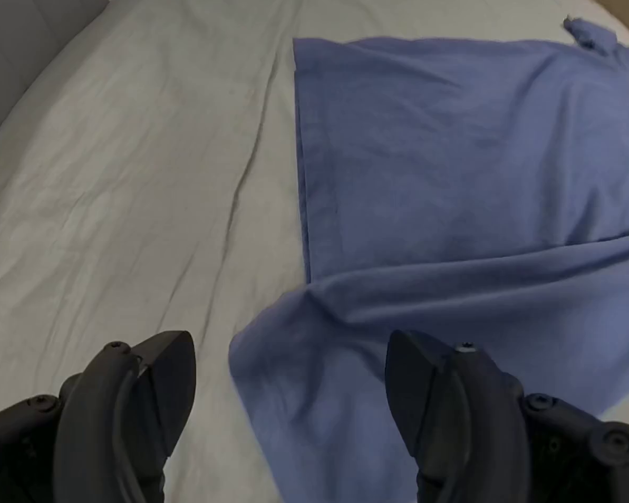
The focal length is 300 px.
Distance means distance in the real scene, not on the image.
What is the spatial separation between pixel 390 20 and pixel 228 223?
0.316 m

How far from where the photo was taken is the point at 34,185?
0.233m

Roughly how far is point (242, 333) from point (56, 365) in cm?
15.5

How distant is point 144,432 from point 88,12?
3.225 feet

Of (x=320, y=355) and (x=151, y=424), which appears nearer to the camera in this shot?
(x=151, y=424)

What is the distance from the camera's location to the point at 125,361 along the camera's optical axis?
74 mm

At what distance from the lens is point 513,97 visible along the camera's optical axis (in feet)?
0.734

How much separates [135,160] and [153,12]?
425mm

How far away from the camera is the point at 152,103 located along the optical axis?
0.256m

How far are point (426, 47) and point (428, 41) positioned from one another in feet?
0.043

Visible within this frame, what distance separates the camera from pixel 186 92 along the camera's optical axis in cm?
25.6

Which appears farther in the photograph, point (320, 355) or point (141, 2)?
point (141, 2)

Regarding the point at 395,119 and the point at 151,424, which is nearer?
the point at 151,424

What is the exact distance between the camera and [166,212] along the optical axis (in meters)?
0.202

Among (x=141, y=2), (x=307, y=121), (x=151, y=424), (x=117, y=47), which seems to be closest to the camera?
(x=151, y=424)

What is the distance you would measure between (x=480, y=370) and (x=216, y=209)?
0.181 m

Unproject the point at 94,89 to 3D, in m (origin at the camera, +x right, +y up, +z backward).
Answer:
(-0.298, 0.212, -0.290)

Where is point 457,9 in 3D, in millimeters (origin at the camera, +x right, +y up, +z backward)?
(212, 326, -296)

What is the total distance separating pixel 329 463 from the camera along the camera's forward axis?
0.134m

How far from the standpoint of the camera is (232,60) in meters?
0.270

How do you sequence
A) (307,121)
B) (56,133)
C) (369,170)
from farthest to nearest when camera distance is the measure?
(56,133) > (307,121) > (369,170)

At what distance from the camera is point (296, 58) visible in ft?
0.840

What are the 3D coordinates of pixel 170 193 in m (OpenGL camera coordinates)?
(-0.110, 0.042, -0.208)
